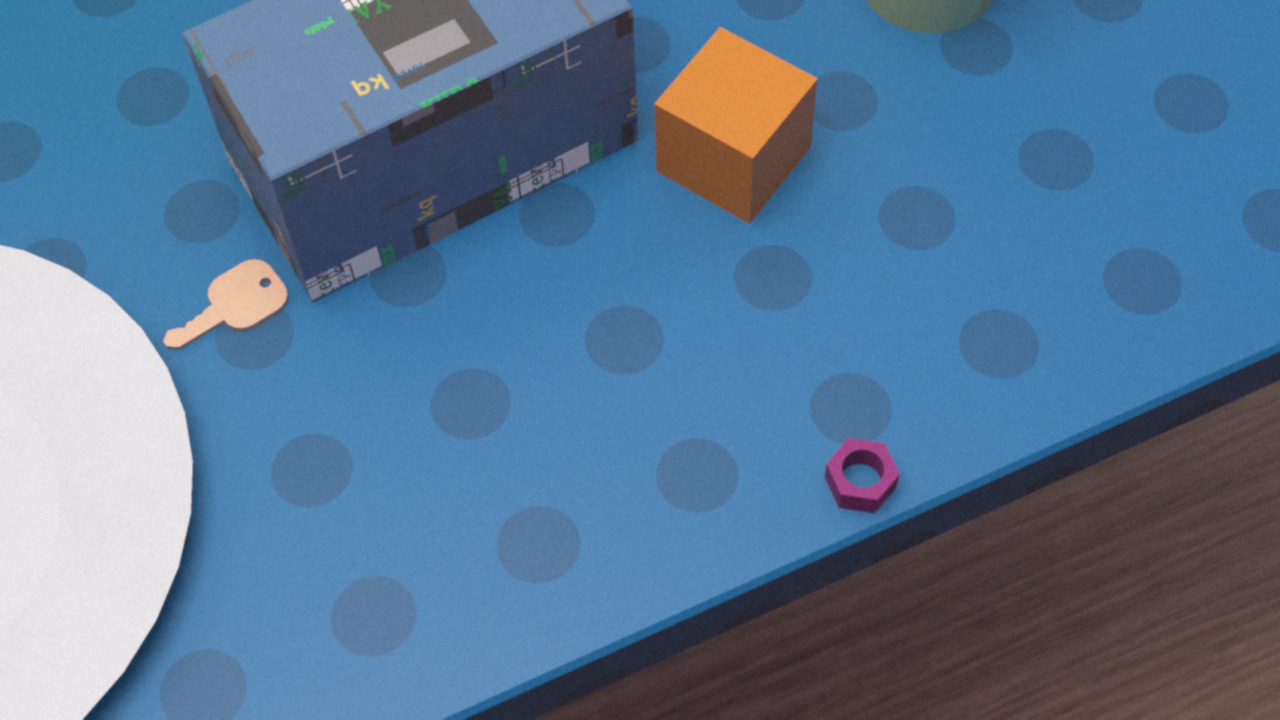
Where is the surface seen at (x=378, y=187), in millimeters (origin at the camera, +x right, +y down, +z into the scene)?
(-81, -53, 583)

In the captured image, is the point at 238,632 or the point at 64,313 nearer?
the point at 238,632

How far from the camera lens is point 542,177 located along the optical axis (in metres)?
0.63

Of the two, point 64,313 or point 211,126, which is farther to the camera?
point 211,126

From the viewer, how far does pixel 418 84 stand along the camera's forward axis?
567 millimetres

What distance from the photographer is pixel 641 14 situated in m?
0.67

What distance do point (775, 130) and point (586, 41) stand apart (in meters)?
0.07

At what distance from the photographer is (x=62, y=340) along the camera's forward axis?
59.6 cm

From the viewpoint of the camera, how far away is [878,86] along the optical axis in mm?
652

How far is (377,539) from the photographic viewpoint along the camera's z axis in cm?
57.3

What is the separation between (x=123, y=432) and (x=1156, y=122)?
0.36m

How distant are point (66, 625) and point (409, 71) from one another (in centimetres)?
19.3

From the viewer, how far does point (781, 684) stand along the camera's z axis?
1.19m

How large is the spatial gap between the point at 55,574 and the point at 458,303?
0.15m

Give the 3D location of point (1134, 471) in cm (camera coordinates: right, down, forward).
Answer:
(33.0, 7.4, 125.7)

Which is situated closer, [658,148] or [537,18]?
[537,18]

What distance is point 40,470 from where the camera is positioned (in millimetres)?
582
